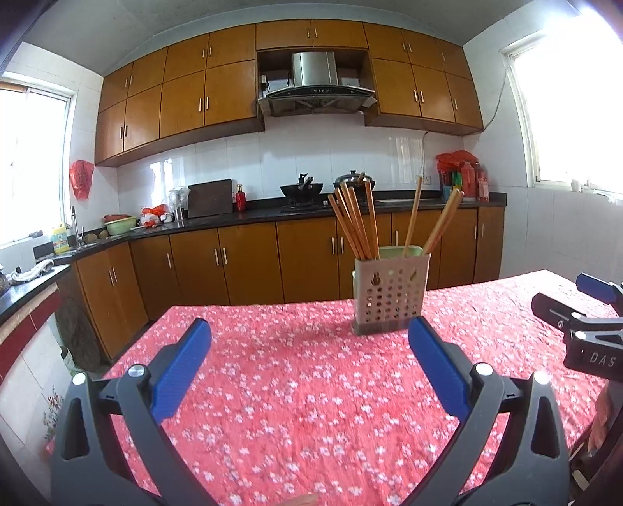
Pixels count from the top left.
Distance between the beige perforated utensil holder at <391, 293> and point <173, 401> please Estimated: 0.38 m.
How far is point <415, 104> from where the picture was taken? I'd say 1.56 m.
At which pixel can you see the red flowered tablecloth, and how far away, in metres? <311, 388>, 0.30 m
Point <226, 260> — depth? 1.54 m, roughly.
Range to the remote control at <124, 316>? I can't tell, because I don't see any remote control.
